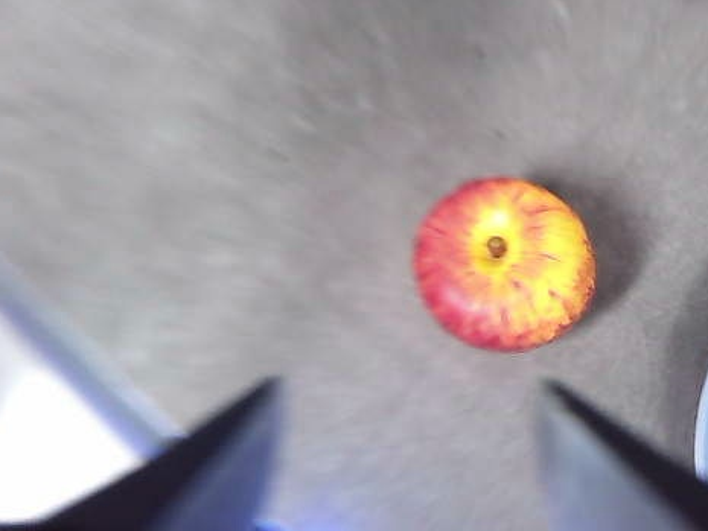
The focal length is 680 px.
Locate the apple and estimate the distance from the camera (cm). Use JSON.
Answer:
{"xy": [503, 265], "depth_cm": 25.8}

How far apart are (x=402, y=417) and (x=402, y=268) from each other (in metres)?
0.072

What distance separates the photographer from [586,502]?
115 millimetres

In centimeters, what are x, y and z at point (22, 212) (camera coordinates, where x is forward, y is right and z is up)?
(44.7, -20.5, 3.3)

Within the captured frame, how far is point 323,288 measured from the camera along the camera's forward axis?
356mm

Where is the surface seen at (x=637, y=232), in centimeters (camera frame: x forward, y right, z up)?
(29.9, 12.7, 1.5)

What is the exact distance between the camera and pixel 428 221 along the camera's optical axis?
27.8 centimetres

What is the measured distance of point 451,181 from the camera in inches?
13.27

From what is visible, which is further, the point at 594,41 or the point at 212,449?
the point at 594,41

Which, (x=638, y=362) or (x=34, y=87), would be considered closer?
(x=638, y=362)

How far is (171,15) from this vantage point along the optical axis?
0.429m

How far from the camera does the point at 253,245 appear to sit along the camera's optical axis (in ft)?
1.236

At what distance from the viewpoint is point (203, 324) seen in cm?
38.0

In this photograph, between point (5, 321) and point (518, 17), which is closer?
point (518, 17)

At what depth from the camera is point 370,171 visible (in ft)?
1.167

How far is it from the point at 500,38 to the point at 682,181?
0.379 feet

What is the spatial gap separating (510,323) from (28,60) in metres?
0.379

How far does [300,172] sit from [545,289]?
16.8 centimetres
